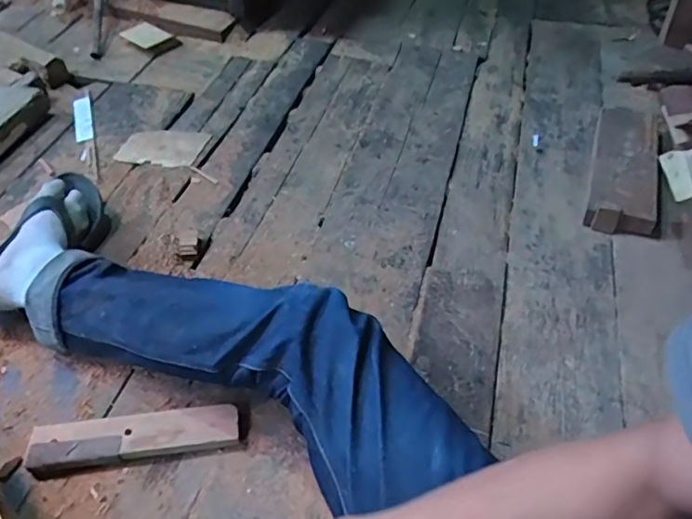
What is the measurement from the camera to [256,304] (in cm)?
65.1

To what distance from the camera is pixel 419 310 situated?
0.823 metres

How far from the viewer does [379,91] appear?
122.9 cm

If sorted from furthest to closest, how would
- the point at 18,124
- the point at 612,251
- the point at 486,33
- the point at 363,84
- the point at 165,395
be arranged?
the point at 486,33 → the point at 363,84 → the point at 18,124 → the point at 612,251 → the point at 165,395

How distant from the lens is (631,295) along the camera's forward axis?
84.2 cm

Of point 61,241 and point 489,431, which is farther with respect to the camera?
point 61,241

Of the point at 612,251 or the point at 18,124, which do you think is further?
the point at 18,124

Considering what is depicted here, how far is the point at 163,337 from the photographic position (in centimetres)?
64.9

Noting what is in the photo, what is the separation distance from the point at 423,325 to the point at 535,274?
0.211 metres

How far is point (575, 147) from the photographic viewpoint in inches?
42.86

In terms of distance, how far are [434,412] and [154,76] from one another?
3.501 feet

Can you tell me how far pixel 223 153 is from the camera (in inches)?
42.79

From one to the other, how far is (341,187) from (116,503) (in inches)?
24.05

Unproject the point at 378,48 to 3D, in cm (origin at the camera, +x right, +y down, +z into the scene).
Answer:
(8.1, -53.1, 140.1)

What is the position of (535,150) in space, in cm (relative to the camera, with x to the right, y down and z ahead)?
(36.8, -21.2, 108.1)

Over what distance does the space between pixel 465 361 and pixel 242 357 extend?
1.031 ft

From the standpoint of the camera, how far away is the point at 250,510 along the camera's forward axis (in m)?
0.638

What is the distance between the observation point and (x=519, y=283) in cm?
86.1

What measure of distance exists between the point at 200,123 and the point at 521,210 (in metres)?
0.665

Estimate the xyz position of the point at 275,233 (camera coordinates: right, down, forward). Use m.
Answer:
(-0.118, -0.043, 0.932)

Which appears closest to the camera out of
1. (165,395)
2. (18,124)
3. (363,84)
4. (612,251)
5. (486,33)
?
(165,395)

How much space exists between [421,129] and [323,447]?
771mm

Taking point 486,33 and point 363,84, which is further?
point 486,33
